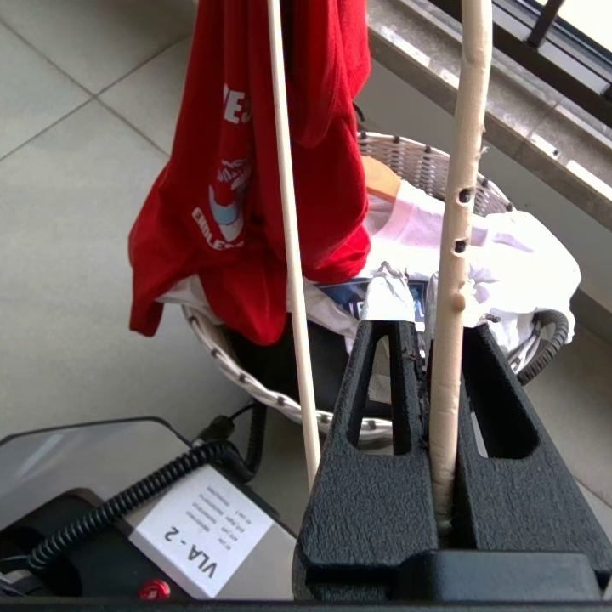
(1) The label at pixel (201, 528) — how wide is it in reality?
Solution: I'd say 102mm.
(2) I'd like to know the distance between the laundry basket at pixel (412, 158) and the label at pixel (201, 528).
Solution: 466mm or so.
